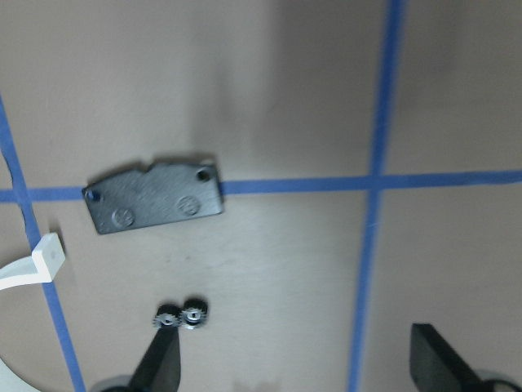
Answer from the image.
The thin white arc strip at column 37, row 269 is positioned to the gripper's left.
Ignoring sideways offset, the thin white arc strip at column 37, row 269 is ahead of the fingertips along the tool axis by 0.10 m.
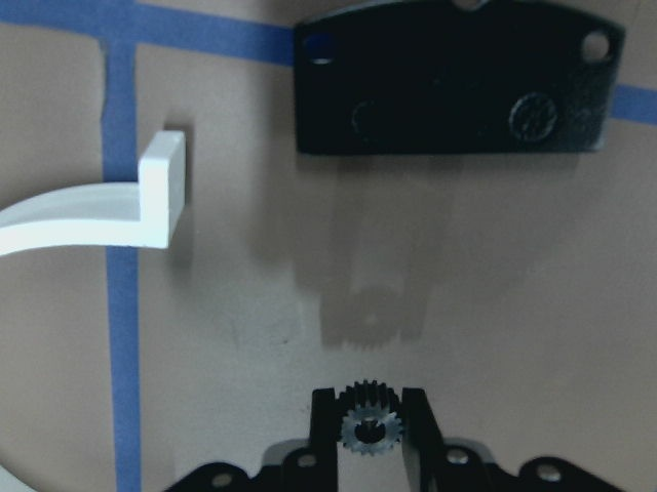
The thin white arc strip at column 108, row 214 is positioned to the gripper's left.
